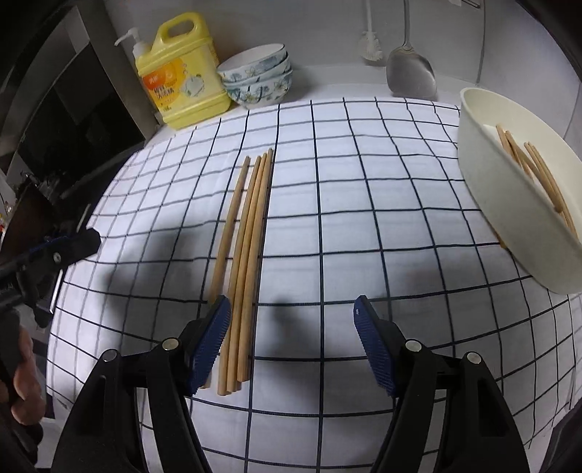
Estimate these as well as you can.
Need the closer of the point at (297, 153) and the white grid-checked cloth seen at (364, 226) to the camera.
The white grid-checked cloth seen at (364, 226).
Can you see whether the point at (322, 167) or the point at (384, 85) is farther from the camera?
The point at (384, 85).
Depth to the point at (387, 287), please. A rough figure will do.
15cm.
Distance from camera to the point at (339, 161): does it exceed 55cm? Write 1 for yes and 0 for no.
0
I need to know which is nearer the camera, the point at (174, 356) or the point at (402, 258).
The point at (174, 356).
